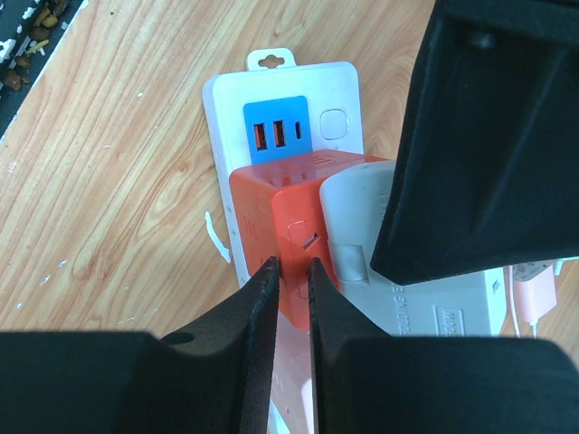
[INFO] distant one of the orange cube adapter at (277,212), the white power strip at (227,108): the white power strip
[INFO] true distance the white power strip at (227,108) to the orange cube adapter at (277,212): 6.5 centimetres
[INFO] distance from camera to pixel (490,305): 11.3 centimetres
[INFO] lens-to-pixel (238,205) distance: 18.2 centimetres
